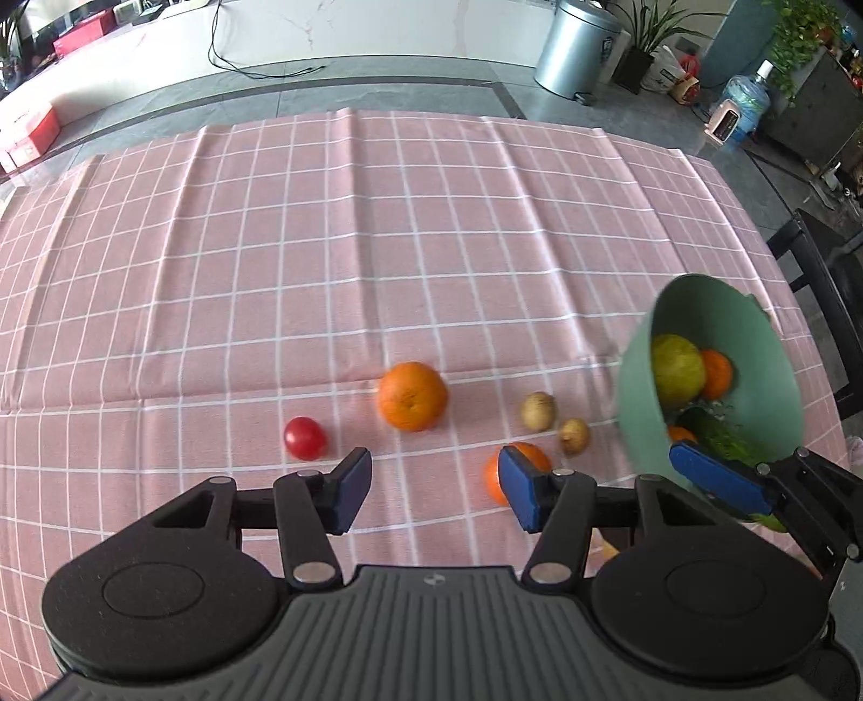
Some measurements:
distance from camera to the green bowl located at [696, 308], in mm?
Estimated at 294 millimetres.
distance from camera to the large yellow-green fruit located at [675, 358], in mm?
Estimated at 258 millimetres.
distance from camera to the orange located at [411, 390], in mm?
Estimated at 244 millimetres.
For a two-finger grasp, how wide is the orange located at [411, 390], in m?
About 0.043 metres across.
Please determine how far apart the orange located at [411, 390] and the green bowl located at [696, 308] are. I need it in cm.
About 25.5 centimetres apart.
